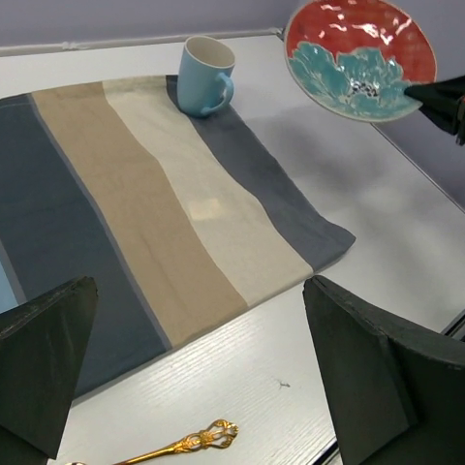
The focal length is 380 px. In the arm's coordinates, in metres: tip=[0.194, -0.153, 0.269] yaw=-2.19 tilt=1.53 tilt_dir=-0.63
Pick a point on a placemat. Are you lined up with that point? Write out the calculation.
Placemat: at (45, 188)
Where the gripper would land if lowered straight down: (134, 416)
Error right in the image ≈ -0.137 m
Error up in the image ≈ 0.241 m
Image right, in the arm's axes = (cos(yaw), sin(yaw)) = (cos(-2.19), sin(-2.19)) = (-0.580, -0.814)
Image up, in the arm's axes = (-sin(yaw), cos(yaw)) = (0.814, -0.580)
Move = error right × image right + error up × image up = -0.137 × (-0.580, -0.814) + 0.241 × (0.814, -0.580) = (0.276, -0.028) m
Goal = tip + move = (0.194, -0.153) + (0.276, -0.028) = (0.470, -0.181) m
Distance to move = √(0.276² + (-0.028)²) = 0.277 m
Lined up (within 0.02 m)? 0.277 ≥ 0.02, so no
